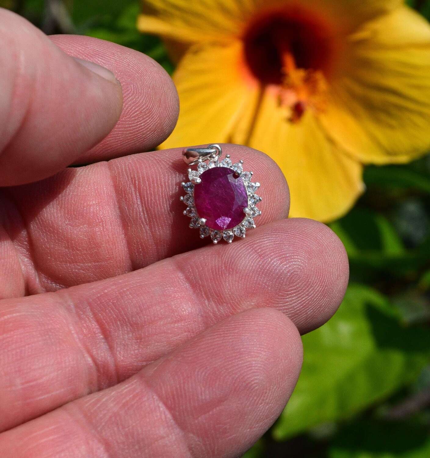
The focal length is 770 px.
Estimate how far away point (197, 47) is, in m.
0.151
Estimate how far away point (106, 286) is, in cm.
13.5
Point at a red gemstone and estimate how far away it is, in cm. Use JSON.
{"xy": [221, 198], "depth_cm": 13.7}
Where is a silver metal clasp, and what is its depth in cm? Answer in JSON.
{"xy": [201, 154], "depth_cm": 13.6}
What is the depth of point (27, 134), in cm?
11.7
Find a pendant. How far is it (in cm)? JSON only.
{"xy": [219, 195], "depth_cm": 13.7}
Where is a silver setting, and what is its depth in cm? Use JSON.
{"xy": [196, 181], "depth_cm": 13.6}
